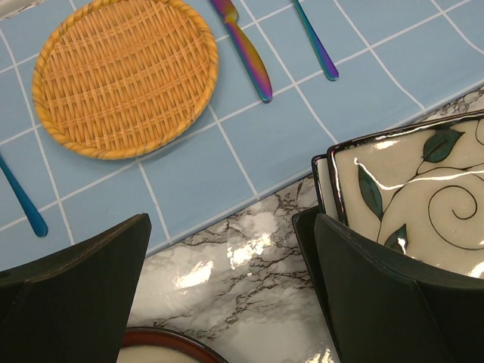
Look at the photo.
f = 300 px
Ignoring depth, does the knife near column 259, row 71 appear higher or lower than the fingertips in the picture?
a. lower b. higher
b. higher
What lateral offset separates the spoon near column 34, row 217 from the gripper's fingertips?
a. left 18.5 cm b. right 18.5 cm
a. left 18.5 cm
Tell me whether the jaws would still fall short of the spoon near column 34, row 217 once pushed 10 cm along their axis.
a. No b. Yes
a. No
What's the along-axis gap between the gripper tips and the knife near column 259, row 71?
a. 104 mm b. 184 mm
b. 184 mm
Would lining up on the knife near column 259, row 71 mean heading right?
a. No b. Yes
b. Yes
